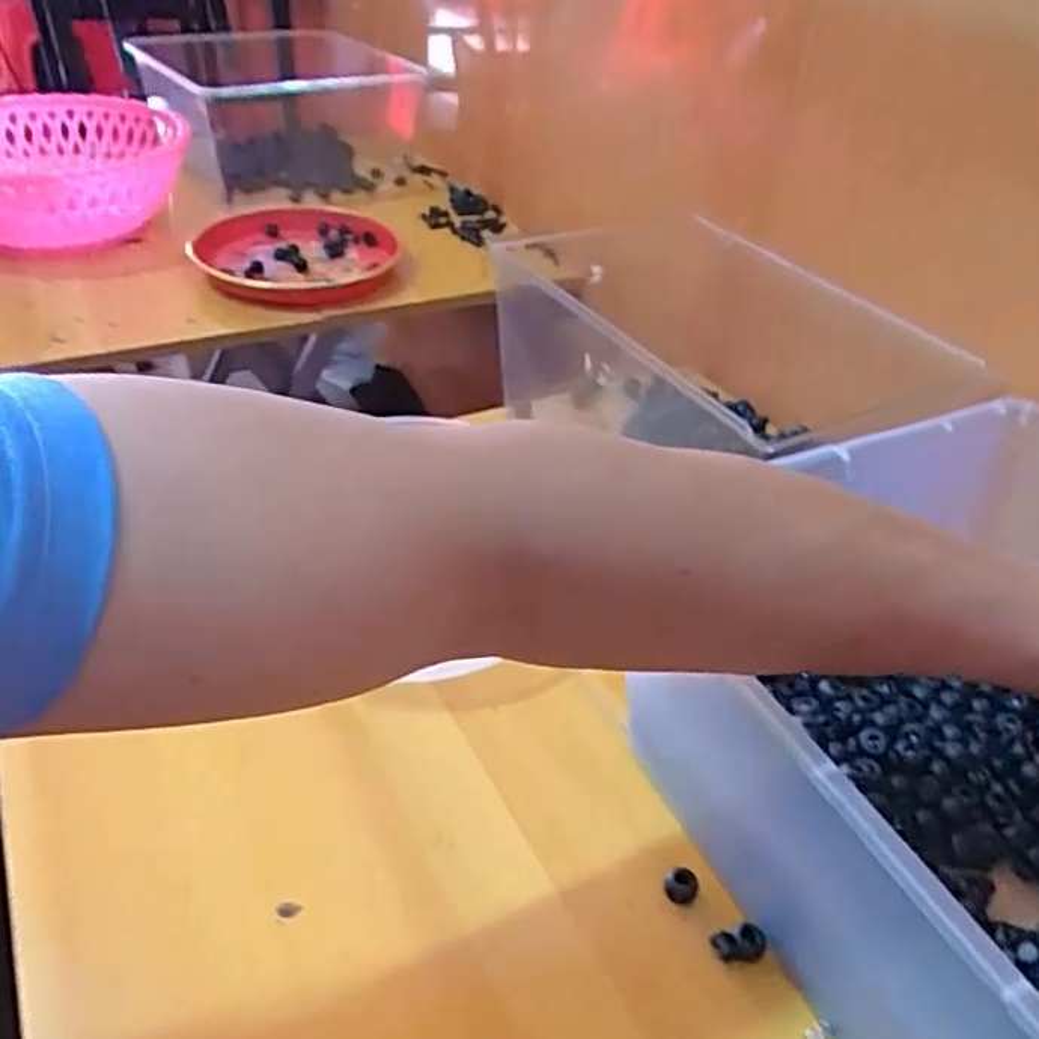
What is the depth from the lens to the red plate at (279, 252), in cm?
93.0
